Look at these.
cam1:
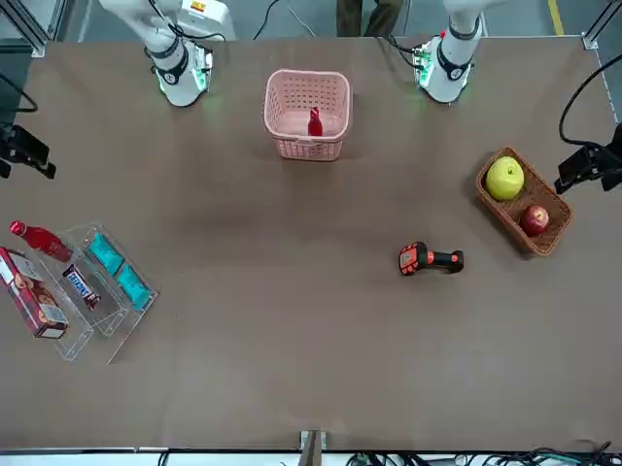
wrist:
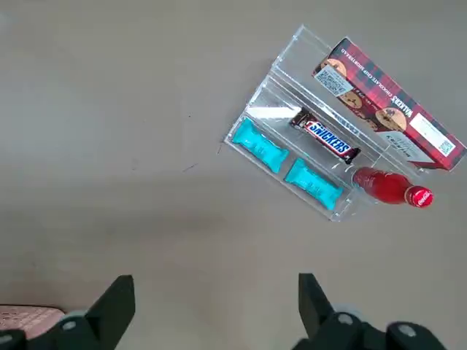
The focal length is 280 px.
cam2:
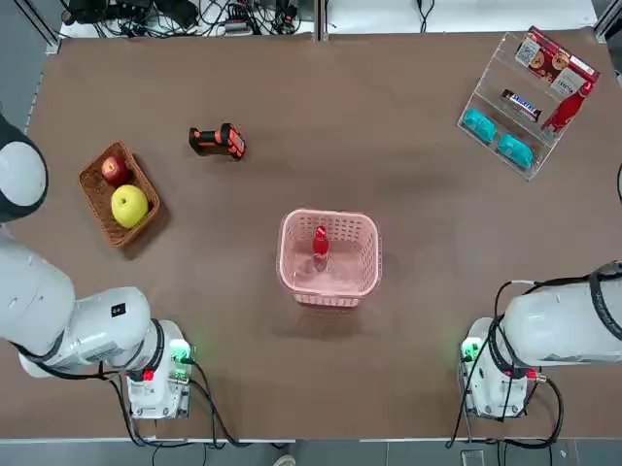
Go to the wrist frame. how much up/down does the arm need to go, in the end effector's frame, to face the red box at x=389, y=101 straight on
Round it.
Up: 13cm

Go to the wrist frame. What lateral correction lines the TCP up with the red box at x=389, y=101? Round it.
Right: 22cm

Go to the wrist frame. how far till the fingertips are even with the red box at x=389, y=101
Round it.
25cm

